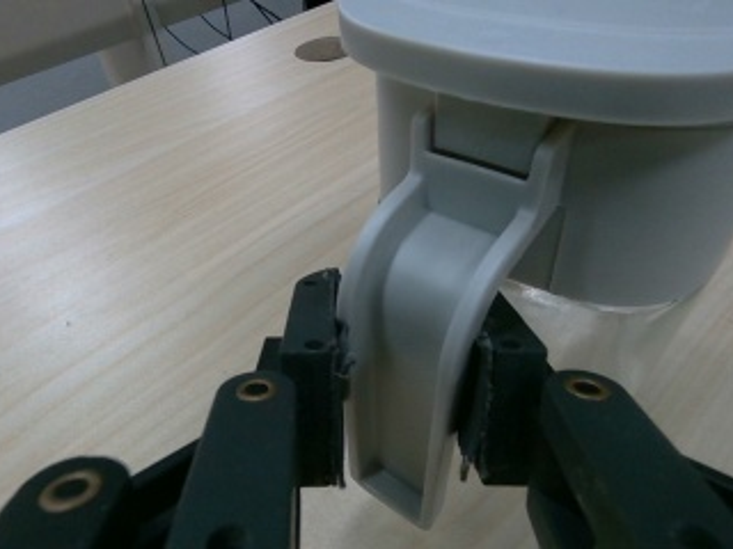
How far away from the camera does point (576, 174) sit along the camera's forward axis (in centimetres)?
6.7

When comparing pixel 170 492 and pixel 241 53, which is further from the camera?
pixel 241 53

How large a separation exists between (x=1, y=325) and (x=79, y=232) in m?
0.058

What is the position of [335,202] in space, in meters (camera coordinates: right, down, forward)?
(-0.015, -0.034, 0.237)

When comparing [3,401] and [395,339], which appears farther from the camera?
[3,401]

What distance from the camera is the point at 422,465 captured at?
86 millimetres

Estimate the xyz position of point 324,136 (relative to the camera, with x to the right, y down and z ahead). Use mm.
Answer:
(-24, -79, 282)

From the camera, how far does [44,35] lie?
1.288 m

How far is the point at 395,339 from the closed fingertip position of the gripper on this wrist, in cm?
3.5

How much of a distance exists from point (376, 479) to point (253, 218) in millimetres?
163

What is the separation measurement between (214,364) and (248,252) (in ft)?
0.191

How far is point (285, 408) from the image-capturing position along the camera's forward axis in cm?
6.6

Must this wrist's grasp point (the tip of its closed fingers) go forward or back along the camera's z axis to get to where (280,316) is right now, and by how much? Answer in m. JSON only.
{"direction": "forward", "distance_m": 0.074}

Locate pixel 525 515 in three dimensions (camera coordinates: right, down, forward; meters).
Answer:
(0.043, 0.065, 0.135)

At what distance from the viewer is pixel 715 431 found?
147 millimetres

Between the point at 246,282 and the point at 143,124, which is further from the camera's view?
the point at 143,124

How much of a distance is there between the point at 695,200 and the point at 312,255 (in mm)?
160

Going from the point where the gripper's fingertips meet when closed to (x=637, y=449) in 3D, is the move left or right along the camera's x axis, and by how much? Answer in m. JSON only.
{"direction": "right", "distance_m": 0.025}

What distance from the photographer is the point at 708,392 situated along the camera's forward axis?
15.6 centimetres

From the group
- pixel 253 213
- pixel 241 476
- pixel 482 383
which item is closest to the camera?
pixel 241 476

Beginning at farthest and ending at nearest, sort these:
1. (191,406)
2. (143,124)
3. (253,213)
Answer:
(143,124) > (253,213) > (191,406)

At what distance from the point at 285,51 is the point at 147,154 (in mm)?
154

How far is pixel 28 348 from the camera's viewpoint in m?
0.184

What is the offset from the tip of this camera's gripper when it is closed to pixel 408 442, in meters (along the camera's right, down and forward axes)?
(0.001, 0.022, -0.027)

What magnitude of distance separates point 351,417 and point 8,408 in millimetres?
145

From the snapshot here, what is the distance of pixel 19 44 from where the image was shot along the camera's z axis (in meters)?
1.271

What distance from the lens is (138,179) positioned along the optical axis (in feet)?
0.863
